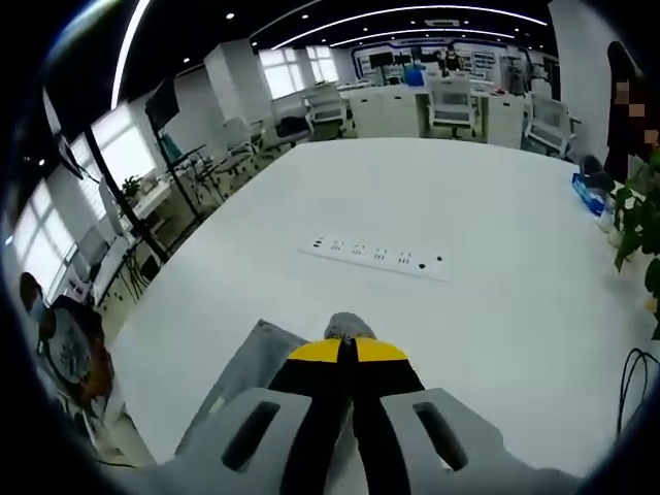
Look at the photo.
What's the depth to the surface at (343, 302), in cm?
The surface at (343, 302) sits about 32.2 cm away.
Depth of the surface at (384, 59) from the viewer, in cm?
386.4 cm from the camera.
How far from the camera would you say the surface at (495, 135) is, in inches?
I'd estimate 66.7 in.
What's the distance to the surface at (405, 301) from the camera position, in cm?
The surface at (405, 301) sits about 29.7 cm away.
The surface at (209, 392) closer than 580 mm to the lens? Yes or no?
yes
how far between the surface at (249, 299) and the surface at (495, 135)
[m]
About 2.570 m, straight-line.
